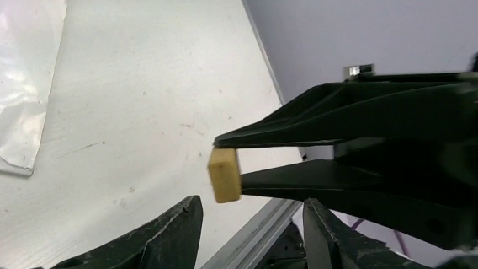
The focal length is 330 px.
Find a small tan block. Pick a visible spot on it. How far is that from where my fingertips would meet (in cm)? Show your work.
Where the fingertips would meet: at (251, 205), depth ≈ 14.9 cm
Small tan block: at (223, 164), depth ≈ 15.7 cm
Forward = object depth − fingertip depth = 15.7 − 14.9 = 0.8 cm
Right of the fingertips ≈ -1.3 cm
Down from the fingertips ≈ -1.8 cm
Total distance = √(forward² + right² + down²) = √(0.8² + (-1.3)² + (-1.8)²) = 2.4 cm
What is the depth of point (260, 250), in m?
0.432
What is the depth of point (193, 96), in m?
0.390
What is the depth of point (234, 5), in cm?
50.7
